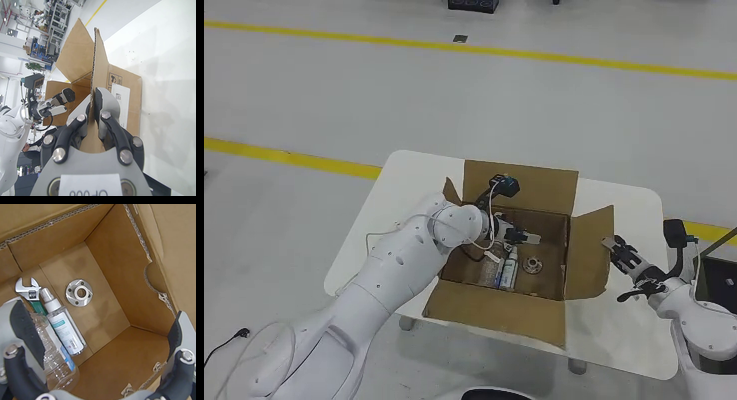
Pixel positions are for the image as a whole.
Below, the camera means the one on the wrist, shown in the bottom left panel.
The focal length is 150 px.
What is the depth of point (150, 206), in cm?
17.9
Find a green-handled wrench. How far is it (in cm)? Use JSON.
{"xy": [28, 290], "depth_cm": 26.1}
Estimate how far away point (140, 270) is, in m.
0.233
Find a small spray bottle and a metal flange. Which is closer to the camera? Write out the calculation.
Small spray bottle: pixel (62, 326), depth ≈ 26.6 cm
Metal flange: pixel (78, 292), depth ≈ 30.1 cm
Comparison: 26.6 < 30.1
Closer: small spray bottle
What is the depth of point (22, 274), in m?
0.264
